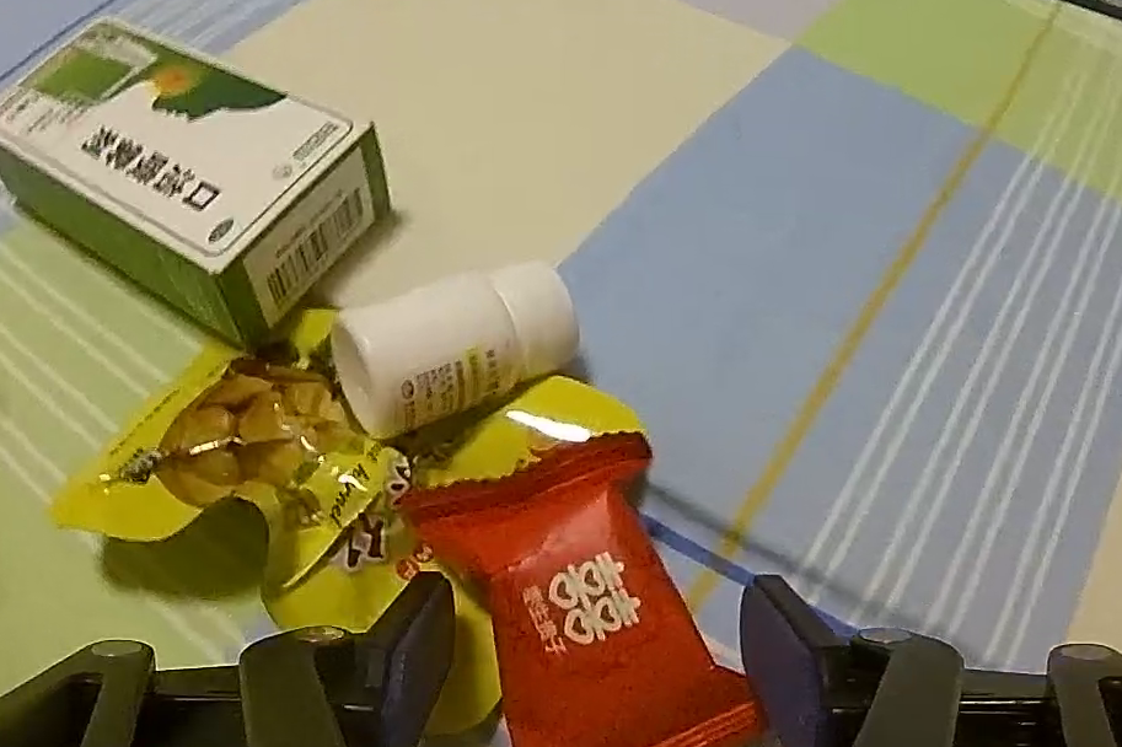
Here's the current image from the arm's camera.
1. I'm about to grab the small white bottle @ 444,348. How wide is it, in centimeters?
2.6 cm
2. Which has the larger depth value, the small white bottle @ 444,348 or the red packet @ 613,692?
the small white bottle
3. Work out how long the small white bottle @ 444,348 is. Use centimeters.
5.0 cm
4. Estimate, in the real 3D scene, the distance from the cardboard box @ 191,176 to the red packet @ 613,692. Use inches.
5.8 in
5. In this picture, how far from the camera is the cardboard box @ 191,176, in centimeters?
19.7 cm
